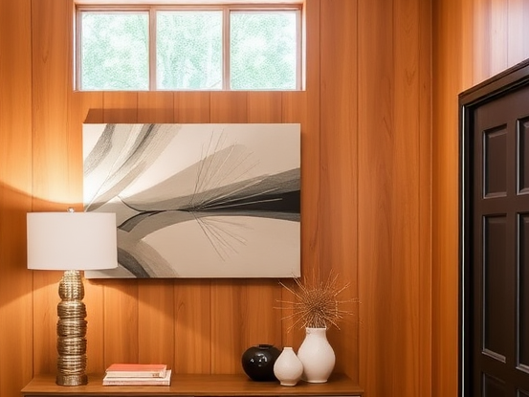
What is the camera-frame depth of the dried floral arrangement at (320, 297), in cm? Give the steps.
Edges: (280, 301), (355, 301)
Real size across the view ≈ 38.1 cm
Size in the image = 355 - 280 = 75 px
Focal length ≈ 980 px
Depth = focal length × real size / size in the image = 980 × 38.1 / 75 = 497.8 cm
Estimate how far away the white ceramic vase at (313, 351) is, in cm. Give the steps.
Edges: (307, 327), (324, 382)
Real size across the view ≈ 27.3 cm
Size in the image = √((324 - 307)² + (382 - 327)²) = 58 px
Depth = focal length × real size / size in the image = 980 × 27.3 / 58 = 461.3 cm
